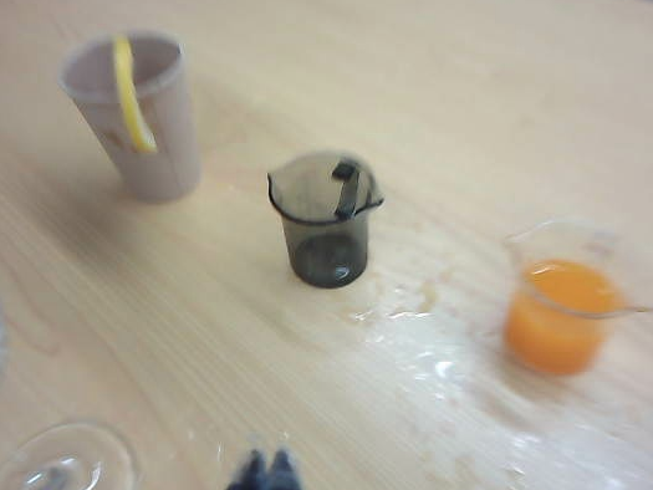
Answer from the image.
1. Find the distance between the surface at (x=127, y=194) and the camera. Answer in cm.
39.7
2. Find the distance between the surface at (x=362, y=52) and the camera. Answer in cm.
49.0
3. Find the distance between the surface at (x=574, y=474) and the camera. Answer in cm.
26.3
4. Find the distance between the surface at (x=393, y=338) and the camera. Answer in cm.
31.2
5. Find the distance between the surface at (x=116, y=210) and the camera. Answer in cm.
38.8
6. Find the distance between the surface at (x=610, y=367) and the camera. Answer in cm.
29.4
